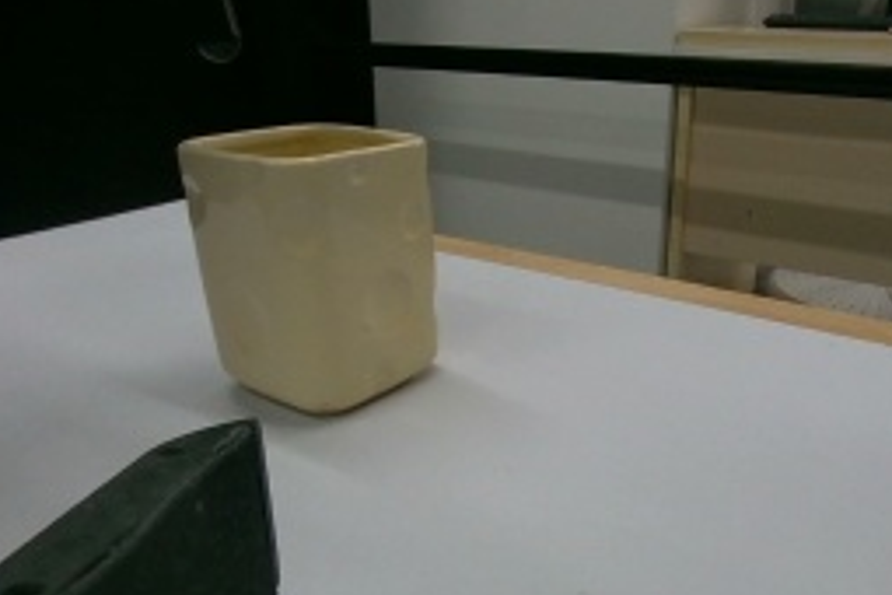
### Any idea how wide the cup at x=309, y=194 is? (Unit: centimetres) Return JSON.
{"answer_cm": 9.5}

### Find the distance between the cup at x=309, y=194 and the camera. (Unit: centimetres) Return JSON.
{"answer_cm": 28.0}

